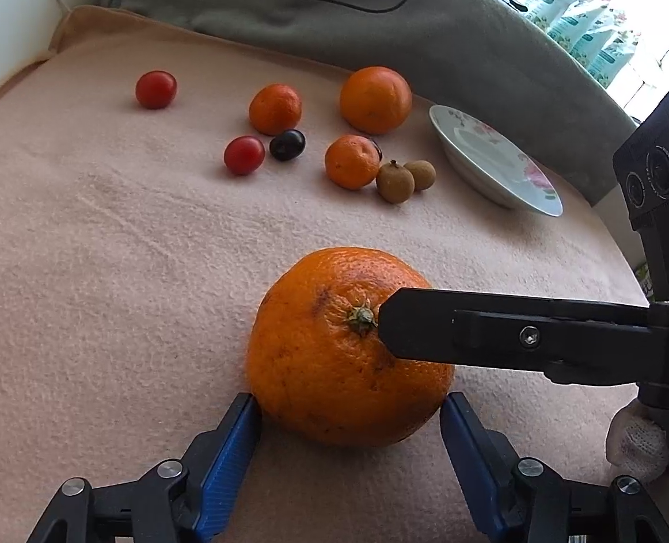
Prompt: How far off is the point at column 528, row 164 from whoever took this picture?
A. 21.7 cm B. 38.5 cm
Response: B.

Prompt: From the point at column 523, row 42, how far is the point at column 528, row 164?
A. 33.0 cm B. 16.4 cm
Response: B.

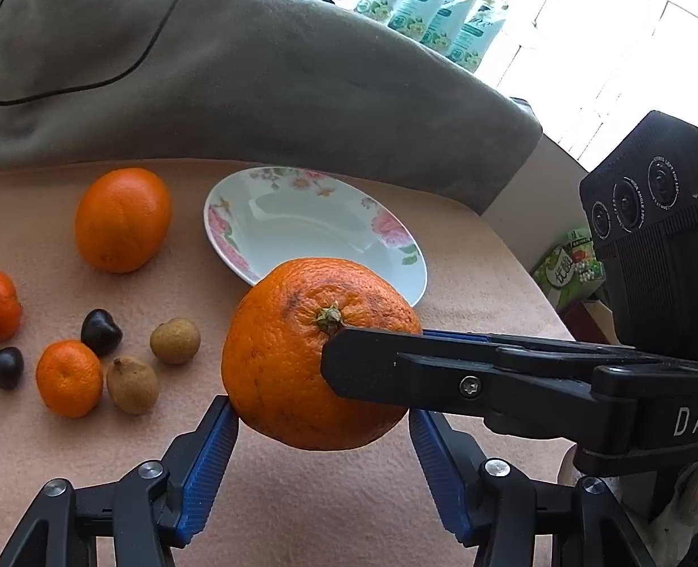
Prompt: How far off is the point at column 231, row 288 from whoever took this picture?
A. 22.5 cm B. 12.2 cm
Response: A.

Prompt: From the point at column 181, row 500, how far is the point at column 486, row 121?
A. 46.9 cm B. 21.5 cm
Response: A.

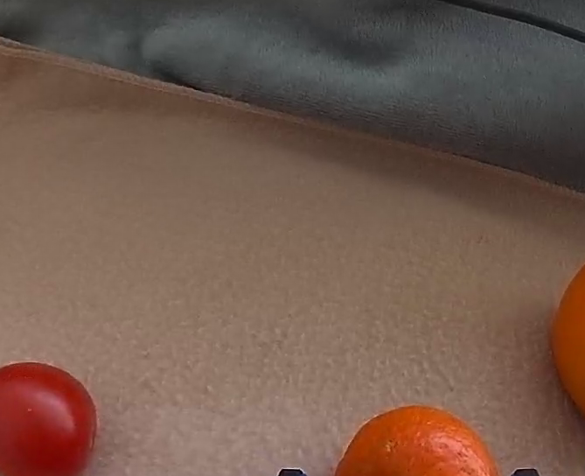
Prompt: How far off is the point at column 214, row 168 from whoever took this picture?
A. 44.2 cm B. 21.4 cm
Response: B.

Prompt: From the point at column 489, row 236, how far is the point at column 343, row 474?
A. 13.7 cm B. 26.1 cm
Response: A.

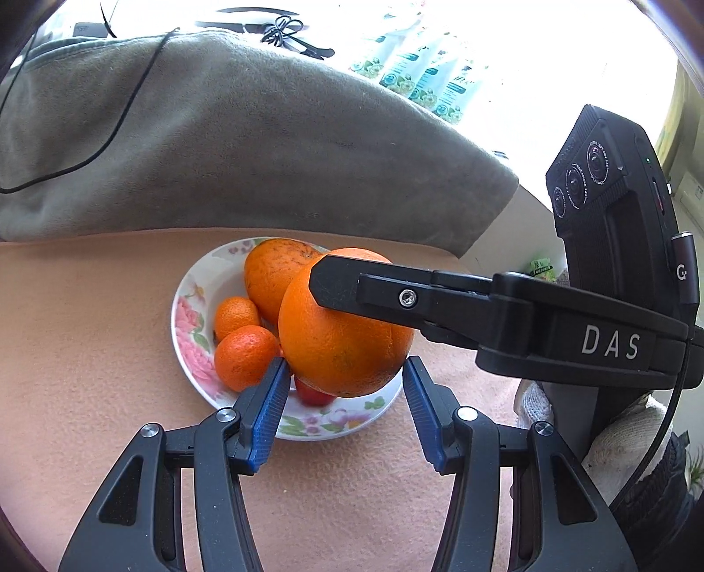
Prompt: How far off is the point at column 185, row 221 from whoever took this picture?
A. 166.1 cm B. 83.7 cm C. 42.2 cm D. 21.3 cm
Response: D.

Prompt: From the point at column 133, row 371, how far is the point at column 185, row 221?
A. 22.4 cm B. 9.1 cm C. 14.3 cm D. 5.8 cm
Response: C.

